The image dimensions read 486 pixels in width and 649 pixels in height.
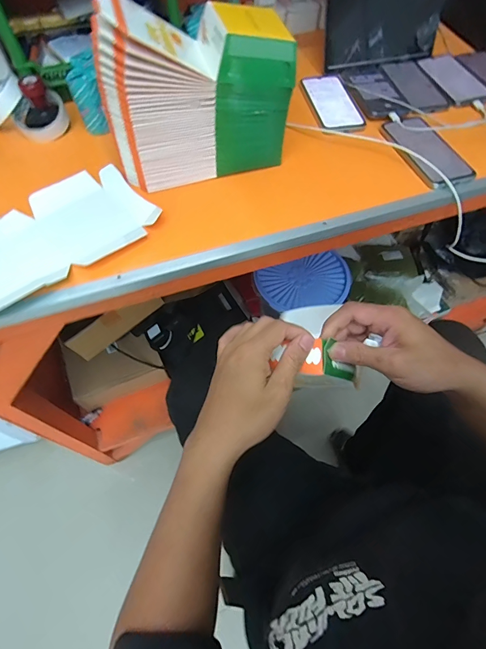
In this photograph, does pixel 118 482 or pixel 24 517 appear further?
pixel 118 482

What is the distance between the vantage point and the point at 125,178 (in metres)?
0.528

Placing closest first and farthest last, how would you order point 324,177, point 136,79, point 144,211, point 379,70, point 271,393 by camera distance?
point 271,393 < point 136,79 < point 144,211 < point 324,177 < point 379,70

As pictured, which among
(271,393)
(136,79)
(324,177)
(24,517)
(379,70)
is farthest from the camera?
(24,517)

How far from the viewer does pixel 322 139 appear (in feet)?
1.920

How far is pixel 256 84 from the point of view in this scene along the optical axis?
0.437 metres

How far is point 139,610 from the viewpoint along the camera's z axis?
29.8cm

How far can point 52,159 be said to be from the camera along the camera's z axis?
58.7cm

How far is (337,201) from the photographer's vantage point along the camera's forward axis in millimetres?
610

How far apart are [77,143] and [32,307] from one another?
33.5cm

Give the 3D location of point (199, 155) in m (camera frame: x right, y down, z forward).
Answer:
(-0.064, -0.247, 0.510)

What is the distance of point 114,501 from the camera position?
106.5cm

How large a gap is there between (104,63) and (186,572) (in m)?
0.537

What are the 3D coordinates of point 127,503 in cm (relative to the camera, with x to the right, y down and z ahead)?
(-36.0, 55.5, 107.7)

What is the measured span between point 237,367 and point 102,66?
394 millimetres

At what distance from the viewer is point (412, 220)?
0.531m

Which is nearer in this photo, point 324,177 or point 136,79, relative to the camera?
point 136,79

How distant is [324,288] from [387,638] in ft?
2.473

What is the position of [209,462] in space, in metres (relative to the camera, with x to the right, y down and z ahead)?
(-0.028, 0.116, 0.294)

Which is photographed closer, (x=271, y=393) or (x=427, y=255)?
(x=271, y=393)

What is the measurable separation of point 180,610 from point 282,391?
0.651ft

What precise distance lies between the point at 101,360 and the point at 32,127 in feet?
1.886

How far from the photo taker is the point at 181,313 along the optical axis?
996mm
